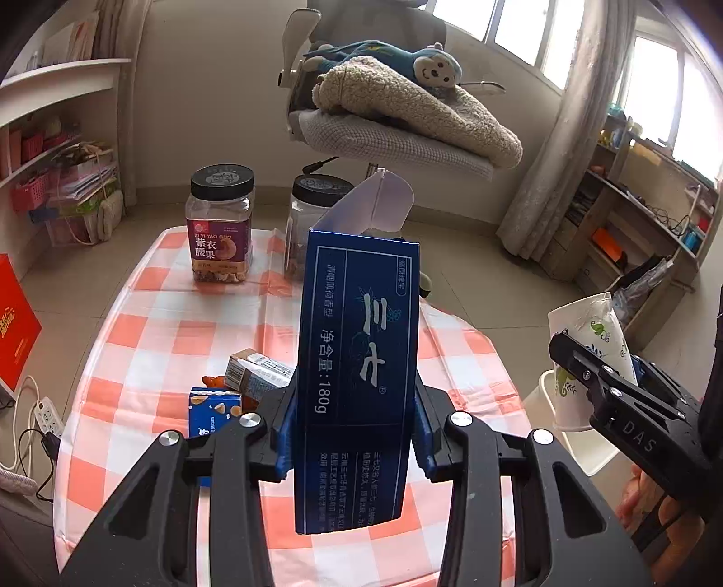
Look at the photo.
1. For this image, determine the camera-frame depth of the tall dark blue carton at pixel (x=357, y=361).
Its depth is about 9.1 centimeters.
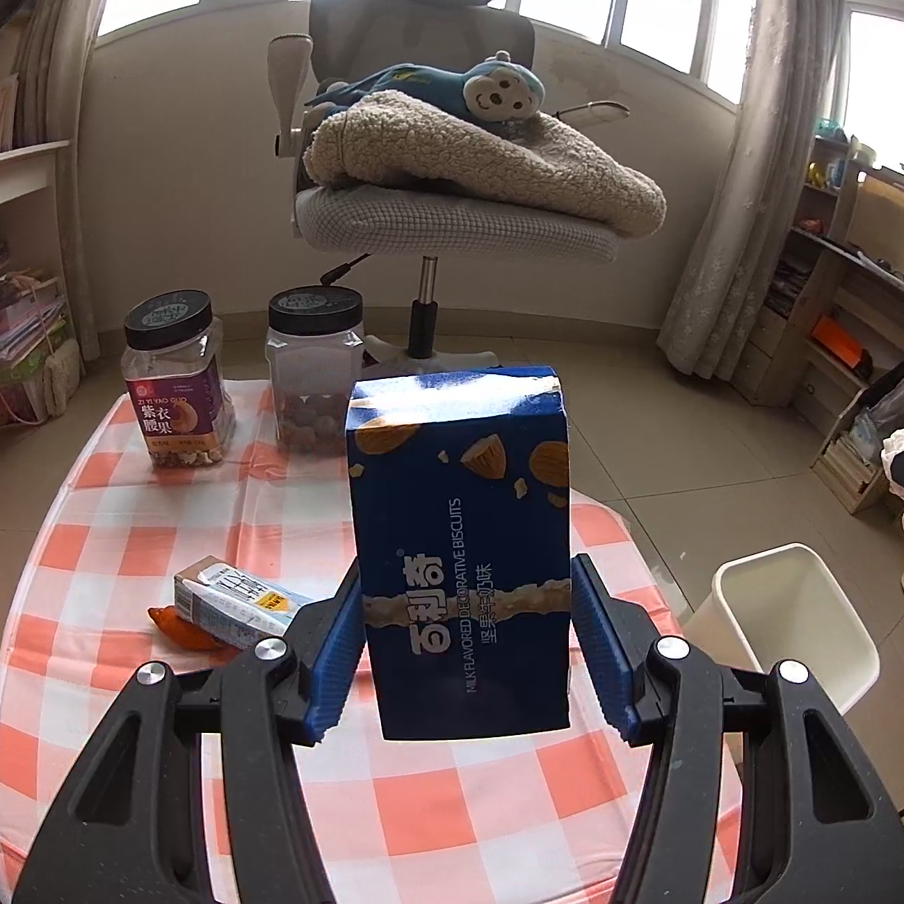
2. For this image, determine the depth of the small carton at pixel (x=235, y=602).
Its depth is about 24.2 centimeters.
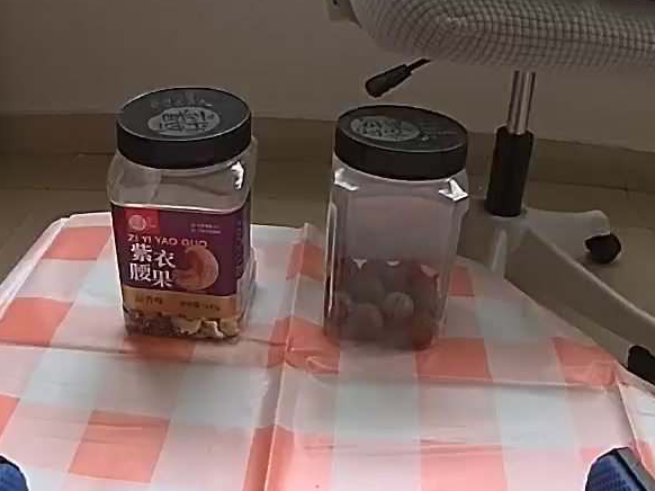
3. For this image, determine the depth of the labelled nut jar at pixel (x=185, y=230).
Its depth is about 46.8 centimeters.
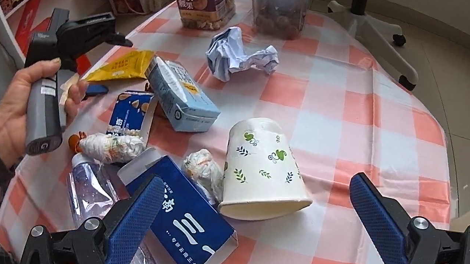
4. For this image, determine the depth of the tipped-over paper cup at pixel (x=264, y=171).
Its depth is about 17.7 centimeters.
